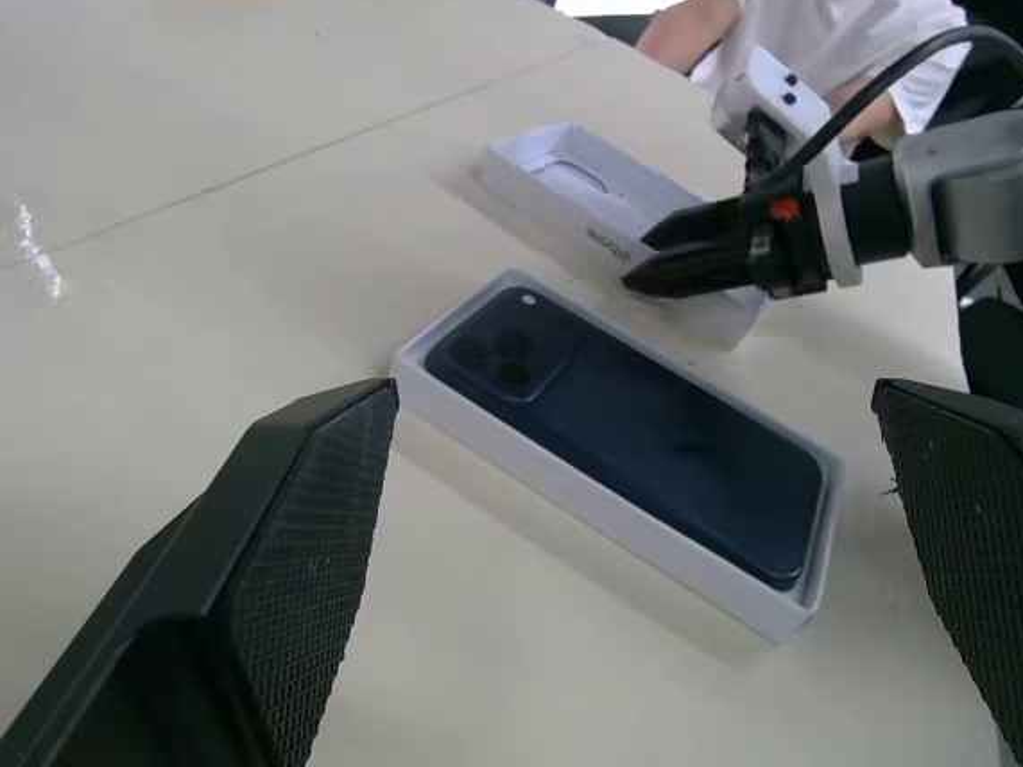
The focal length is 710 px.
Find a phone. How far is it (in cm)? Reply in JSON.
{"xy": [710, 472], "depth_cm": 25.7}
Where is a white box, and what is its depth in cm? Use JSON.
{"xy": [774, 613], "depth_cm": 22.8}
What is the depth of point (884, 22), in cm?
97.7
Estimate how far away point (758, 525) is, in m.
0.24
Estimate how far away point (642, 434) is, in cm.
25.9
